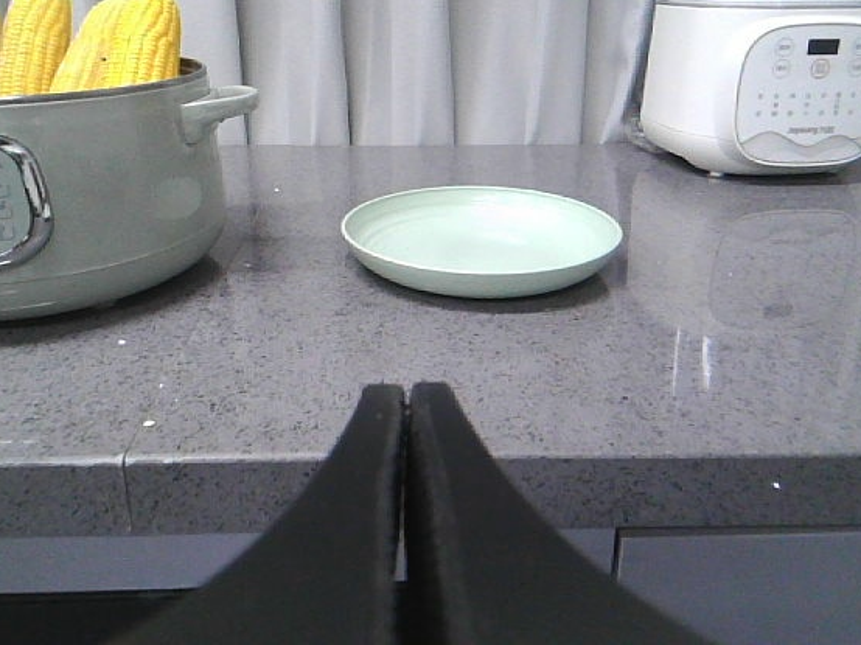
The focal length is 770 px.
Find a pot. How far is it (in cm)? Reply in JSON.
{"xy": [58, 202], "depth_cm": 42.2}
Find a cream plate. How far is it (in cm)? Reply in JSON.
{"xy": [468, 241], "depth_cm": 58.8}
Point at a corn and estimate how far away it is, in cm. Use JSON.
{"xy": [38, 19], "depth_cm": 56.5}
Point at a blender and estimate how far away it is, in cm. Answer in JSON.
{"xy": [770, 76], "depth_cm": 71.7}
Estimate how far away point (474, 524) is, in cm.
7.9
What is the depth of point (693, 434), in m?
0.359
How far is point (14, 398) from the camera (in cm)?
38.8
